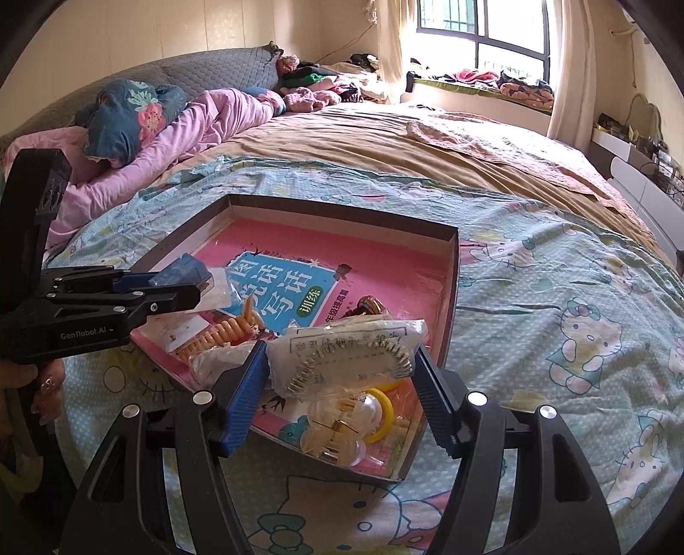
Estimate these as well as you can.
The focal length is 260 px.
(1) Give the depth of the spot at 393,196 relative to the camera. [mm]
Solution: roughly 373 millimetres
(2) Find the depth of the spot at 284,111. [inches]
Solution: roughly 50.6 inches
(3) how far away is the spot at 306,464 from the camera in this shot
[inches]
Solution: roughly 5.1 inches
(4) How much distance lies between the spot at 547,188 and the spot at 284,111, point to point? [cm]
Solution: roughly 141.4 centimetres
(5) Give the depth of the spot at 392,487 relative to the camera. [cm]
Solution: roughly 11.6 centimetres
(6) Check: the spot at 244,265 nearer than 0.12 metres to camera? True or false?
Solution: false
